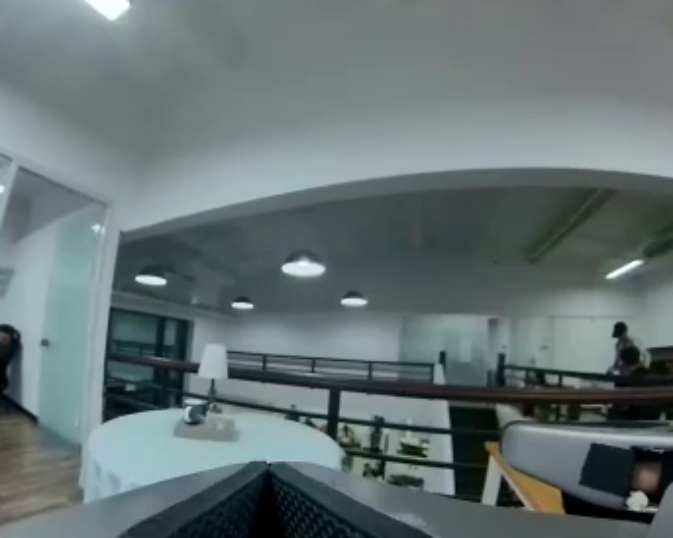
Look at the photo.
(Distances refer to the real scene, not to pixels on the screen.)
> Length of the straight line joining point (373, 59) and point (99, 297)? A rough figure will do.
roughly 2.8 m
> distance from camera to the table at pixel (167, 456)? A rough figure will do.
roughly 0.7 m
> Please tell me the depth of point (336, 116) as seen from the camera. A rough figure will do.
roughly 2.0 m
> Ranking point (499, 203) and point (414, 177) by distance from the camera, which comes out farther?
point (499, 203)
